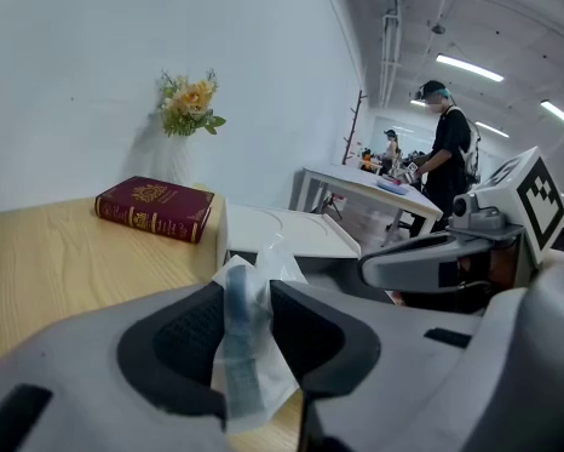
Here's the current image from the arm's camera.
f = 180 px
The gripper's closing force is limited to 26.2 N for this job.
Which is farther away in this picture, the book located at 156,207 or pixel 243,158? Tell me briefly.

It's pixel 243,158.

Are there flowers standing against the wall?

Yes, there are flowers by the wall.

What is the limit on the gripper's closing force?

26.2 N

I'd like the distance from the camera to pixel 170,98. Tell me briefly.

Roughly 27.2 centimeters from the viewpoint.

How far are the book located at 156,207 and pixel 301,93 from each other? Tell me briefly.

About 108.3 centimeters, straight-line.

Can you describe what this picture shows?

A gripper is at work over a light wooden table with a dark red book, flowers and an open box, while people stand in the bright room behind.

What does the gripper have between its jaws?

A crinkly, whitish translucent packet

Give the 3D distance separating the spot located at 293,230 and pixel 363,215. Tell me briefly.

approx 302.9 centimeters

